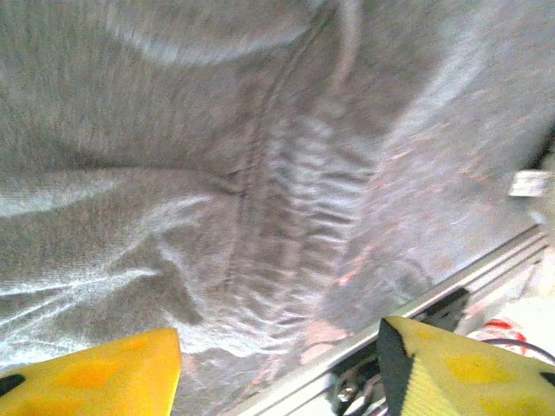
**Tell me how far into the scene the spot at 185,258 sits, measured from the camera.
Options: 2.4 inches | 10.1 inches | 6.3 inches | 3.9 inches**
6.3 inches

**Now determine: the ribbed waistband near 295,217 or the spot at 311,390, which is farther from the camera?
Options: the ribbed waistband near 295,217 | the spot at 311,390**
the spot at 311,390

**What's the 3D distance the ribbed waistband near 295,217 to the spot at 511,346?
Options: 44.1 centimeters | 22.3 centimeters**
44.1 centimeters

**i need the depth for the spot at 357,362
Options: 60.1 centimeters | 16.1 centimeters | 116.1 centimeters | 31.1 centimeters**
31.1 centimeters

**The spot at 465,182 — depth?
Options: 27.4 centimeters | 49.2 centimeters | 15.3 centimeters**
27.4 centimeters

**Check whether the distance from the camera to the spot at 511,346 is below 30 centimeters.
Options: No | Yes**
No

